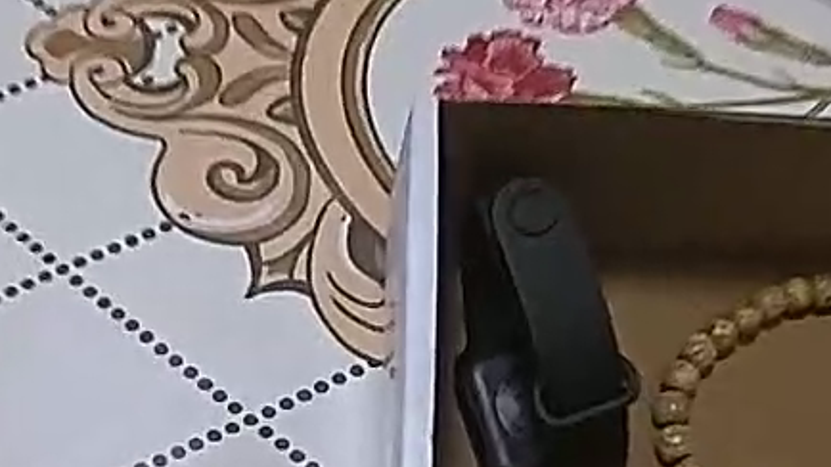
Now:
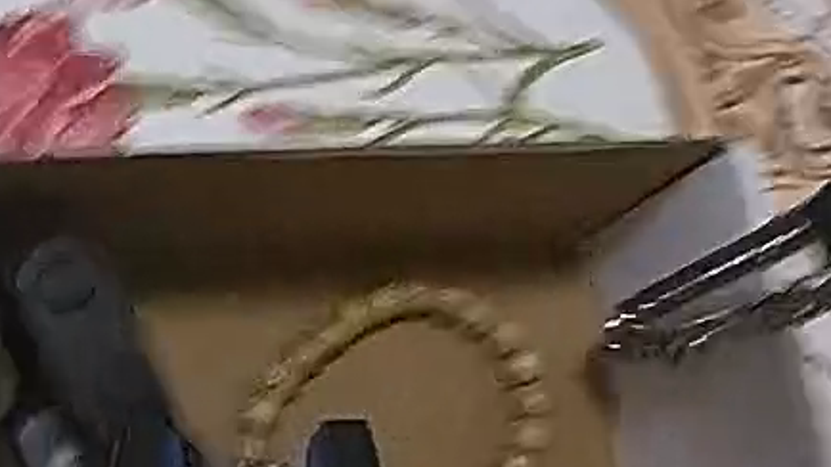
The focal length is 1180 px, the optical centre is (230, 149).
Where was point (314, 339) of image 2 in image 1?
[733, 319]
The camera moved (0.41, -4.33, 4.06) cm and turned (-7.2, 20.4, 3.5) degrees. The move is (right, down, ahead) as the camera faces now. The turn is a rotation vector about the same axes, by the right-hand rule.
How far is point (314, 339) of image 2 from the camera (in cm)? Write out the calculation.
Match in image 1: (733, 319)
Lens distortion: too large to triangulate
Depth by eye ≈ 27.3 cm
